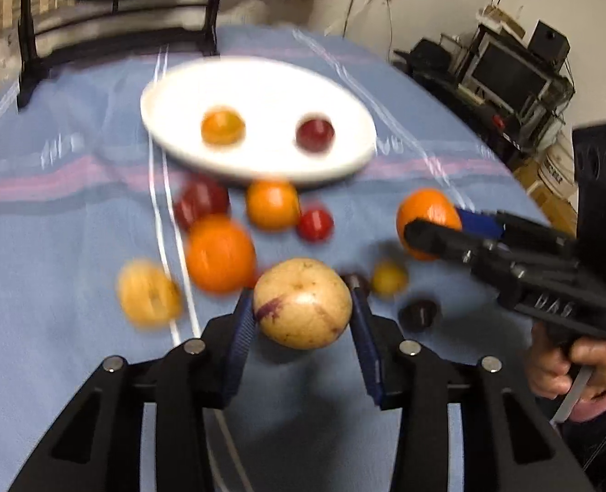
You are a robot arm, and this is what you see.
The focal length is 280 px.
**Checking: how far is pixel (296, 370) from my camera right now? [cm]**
About 15.6 centimeters from the camera.

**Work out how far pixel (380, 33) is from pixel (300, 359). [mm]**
Approximately 1447 millimeters.

